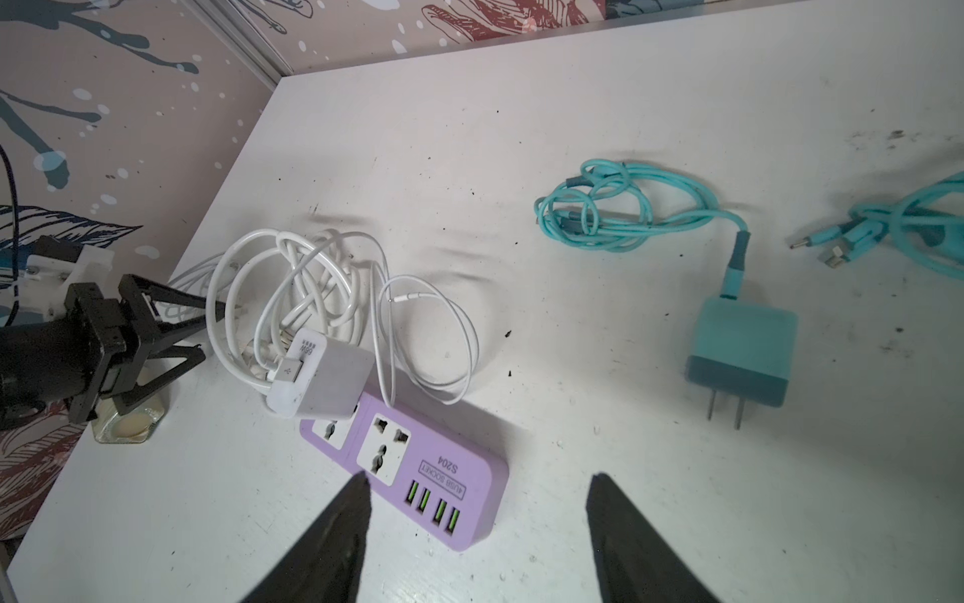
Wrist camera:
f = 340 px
Question: Along the approach axis only, how far from the fingertips to the purple power strip at pixel (x=447, y=486)?
Answer: 7.2 cm.

Question: Along the approach axis only, how far from the fingertips to the white plug at pixel (x=323, y=371)?
Answer: 10.7 cm.

Question: How far left or right of the fingertips is the purple power strip at pixel (x=447, y=486)?
Answer: 2.0 cm left.

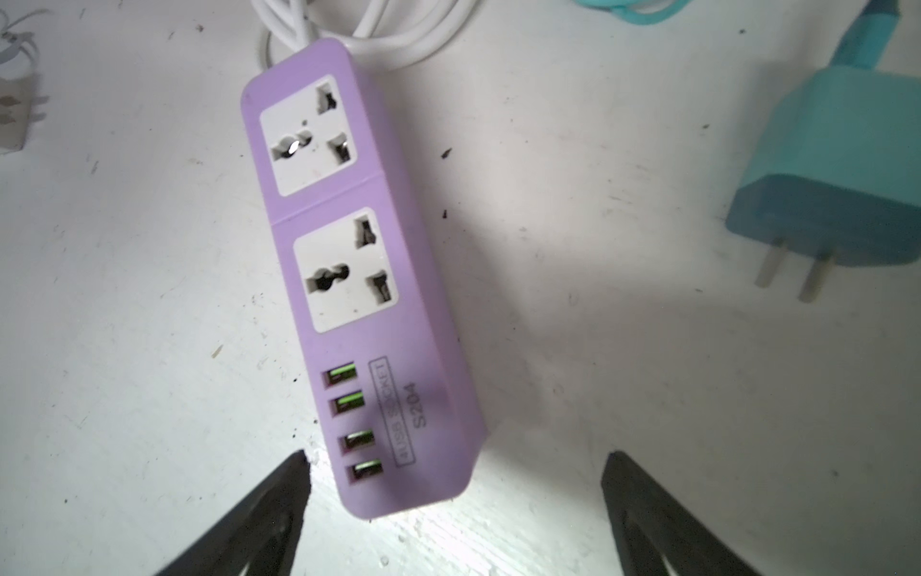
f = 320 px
Question: Along the approach axis only, how far from the fingertips to the teal plug at pixel (x=826, y=200)?
Answer: 3.2 cm.

Question: Along the approach axis only, how far from the fingertips to the purple power strip at pixel (x=398, y=409)?
Answer: 1.5 cm.

Question: How far left or right of the fingertips is the purple power strip at pixel (x=398, y=409)?
Answer: 2.0 cm left.

